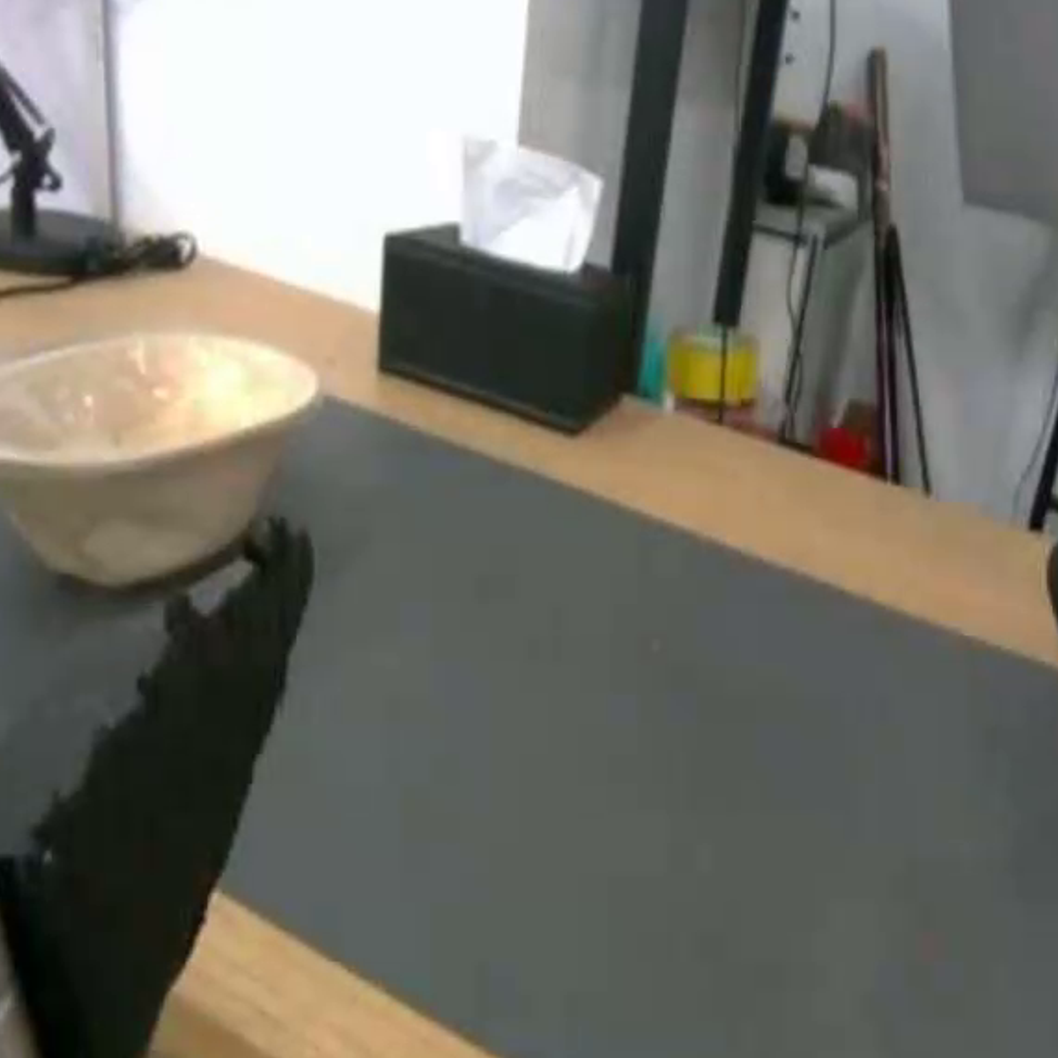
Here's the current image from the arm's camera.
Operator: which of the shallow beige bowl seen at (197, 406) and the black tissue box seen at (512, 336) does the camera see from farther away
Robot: the black tissue box
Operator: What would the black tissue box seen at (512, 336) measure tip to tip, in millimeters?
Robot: ~240 mm
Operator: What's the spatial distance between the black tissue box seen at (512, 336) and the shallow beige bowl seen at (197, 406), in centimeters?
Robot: ~28.2 cm
